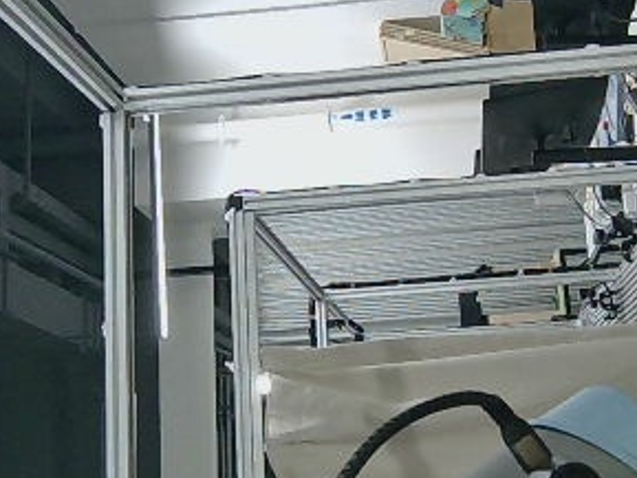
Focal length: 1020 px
The camera depth at the surface at <532, 20> is 216 cm.
The z-distance from the camera to the surface at <252, 327> is 198 cm.
Checking the surface at <494, 7> against the surface at <131, 468>, the one with less depth is the surface at <131, 468>.
In camera coordinates, the surface at <554, 56> has a depth of 135 cm.
As the crow flies, the surface at <554, 56> to the surface at <494, 7> is 87 cm.
